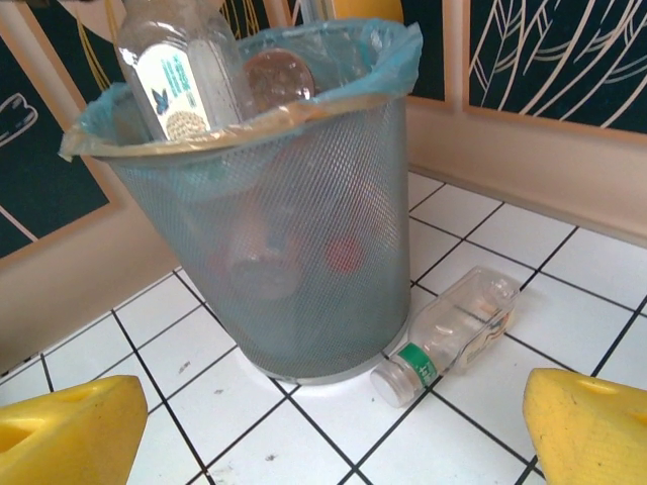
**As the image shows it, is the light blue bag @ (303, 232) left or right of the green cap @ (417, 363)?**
left

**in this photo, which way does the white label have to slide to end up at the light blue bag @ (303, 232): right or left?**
right

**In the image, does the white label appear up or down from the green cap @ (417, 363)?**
up

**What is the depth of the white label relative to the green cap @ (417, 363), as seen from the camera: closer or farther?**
closer

